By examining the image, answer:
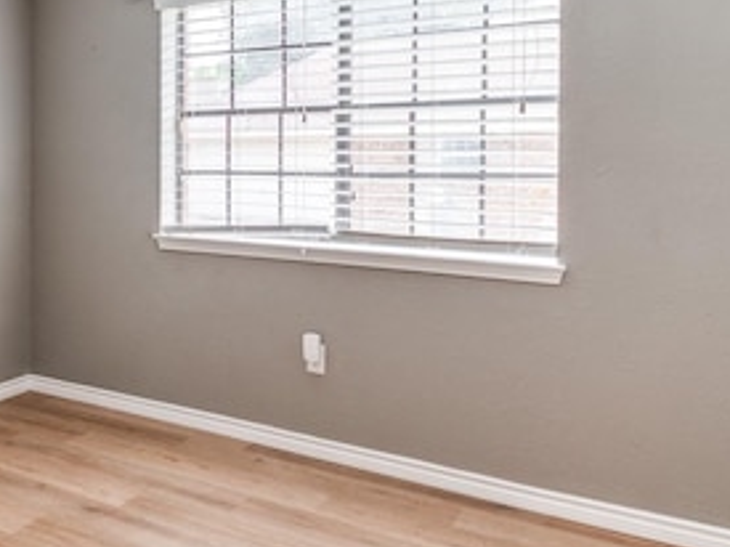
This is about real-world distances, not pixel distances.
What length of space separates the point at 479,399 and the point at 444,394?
128 mm

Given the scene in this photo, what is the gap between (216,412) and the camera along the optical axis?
3676mm

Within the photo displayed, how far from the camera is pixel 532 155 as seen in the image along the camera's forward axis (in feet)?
9.89

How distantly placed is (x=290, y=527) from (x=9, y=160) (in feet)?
7.62

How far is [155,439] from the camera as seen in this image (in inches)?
139

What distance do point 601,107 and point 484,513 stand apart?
4.84 feet

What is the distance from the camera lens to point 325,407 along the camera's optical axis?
3447 millimetres

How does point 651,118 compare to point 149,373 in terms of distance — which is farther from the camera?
point 149,373

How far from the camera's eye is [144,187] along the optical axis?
12.1 ft

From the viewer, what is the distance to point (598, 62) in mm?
2855

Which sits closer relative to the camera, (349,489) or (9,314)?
(349,489)

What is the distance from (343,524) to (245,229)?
52.2 inches

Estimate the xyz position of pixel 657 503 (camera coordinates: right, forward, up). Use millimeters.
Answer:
(908, 3004, -723)

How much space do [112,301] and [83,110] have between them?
0.99 meters

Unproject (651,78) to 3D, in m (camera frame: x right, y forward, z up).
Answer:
(0.91, 2.80, 0.66)

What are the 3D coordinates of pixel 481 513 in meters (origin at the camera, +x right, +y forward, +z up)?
(0.37, 3.09, -0.82)

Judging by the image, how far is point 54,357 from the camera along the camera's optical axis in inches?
159

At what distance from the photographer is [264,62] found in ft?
11.3

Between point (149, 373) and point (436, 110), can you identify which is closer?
point (436, 110)

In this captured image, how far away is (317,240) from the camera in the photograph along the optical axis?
3.42 metres

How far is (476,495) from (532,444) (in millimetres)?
290
